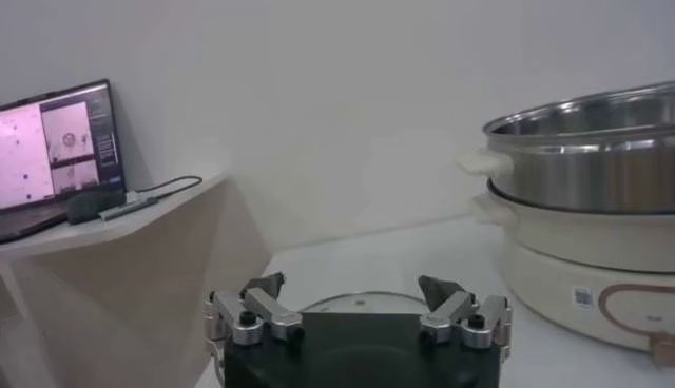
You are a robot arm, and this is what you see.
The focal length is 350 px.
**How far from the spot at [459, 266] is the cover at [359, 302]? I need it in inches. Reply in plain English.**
Around 6.9 inches, point to point.

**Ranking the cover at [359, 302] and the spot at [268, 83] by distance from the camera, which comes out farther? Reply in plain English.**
It would be the spot at [268, 83].

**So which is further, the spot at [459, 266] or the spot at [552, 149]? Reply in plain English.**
The spot at [459, 266] is the more distant one.

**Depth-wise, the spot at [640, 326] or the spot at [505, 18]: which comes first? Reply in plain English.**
The spot at [640, 326], it seems.

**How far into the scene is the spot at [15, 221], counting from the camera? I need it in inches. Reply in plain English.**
About 24.2 inches from the camera.

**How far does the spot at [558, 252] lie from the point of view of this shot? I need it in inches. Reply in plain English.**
It's about 13.9 inches away.

